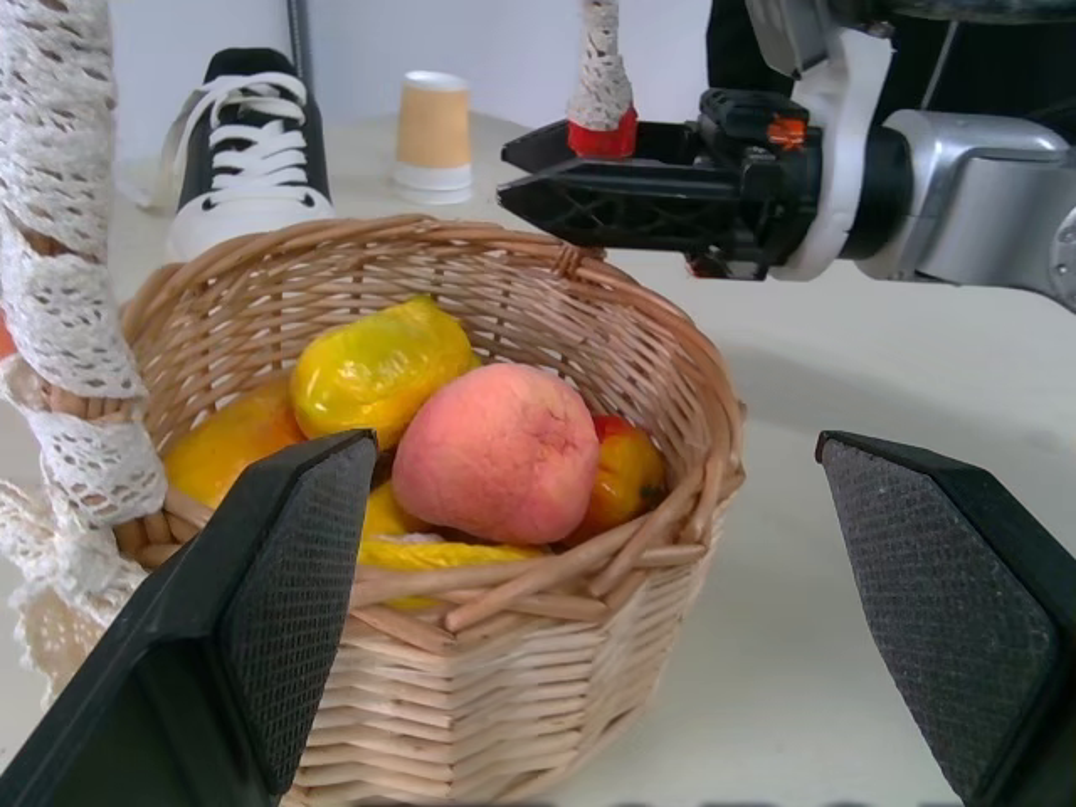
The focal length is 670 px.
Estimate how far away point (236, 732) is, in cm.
6.2
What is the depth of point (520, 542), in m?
0.206
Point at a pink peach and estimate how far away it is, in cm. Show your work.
Position in the image: (495, 463)
Edge pixels: (409, 428), (594, 474)
Size in pixels = √((594 − 409)² + (474 − 428)²) = 191 px
True size ≈ 6.0 cm
Distance = focal length × true size ÷ size in pixels = 670 × 6.0 ÷ 191 = 21.0 cm
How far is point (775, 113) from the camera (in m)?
0.202
